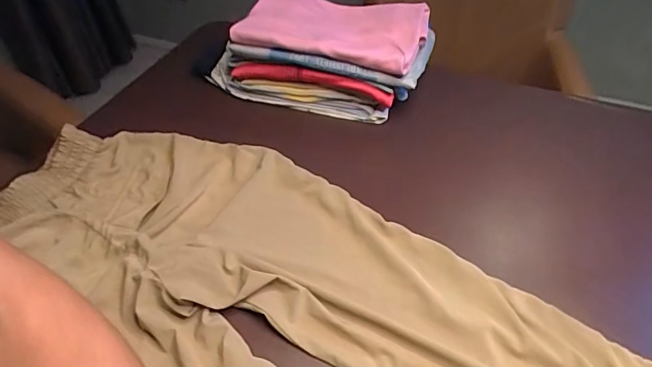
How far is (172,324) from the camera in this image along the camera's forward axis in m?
0.48

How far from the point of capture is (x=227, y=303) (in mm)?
497

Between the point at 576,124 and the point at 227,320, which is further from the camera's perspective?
the point at 576,124

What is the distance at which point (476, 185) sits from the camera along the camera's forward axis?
80.9cm

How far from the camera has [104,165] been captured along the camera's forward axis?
65.4 centimetres

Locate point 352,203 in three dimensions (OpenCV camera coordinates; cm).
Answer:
(3.6, 2.6, 60.6)

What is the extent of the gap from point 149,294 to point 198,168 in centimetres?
21.9

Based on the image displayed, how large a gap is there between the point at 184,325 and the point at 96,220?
0.18 metres

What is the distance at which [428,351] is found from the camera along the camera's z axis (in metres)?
0.47

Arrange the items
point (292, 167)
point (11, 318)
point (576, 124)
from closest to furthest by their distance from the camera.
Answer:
point (11, 318)
point (292, 167)
point (576, 124)

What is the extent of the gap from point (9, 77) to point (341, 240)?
3.074 ft

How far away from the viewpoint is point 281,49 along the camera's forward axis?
71.3cm

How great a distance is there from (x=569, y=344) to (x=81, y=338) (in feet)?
1.50

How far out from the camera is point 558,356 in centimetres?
46.3

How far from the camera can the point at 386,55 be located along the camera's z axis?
67.7 cm

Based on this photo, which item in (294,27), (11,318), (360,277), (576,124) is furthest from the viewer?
(576,124)

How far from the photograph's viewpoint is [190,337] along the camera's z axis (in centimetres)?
48.1

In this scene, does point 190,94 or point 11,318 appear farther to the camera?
point 190,94

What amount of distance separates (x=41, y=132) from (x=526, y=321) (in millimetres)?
1084

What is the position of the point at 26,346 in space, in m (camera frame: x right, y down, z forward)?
(-0.182, 0.100, 0.291)

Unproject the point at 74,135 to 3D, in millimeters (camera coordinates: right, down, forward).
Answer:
(-349, -67, 655)

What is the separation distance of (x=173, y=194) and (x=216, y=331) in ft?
0.72
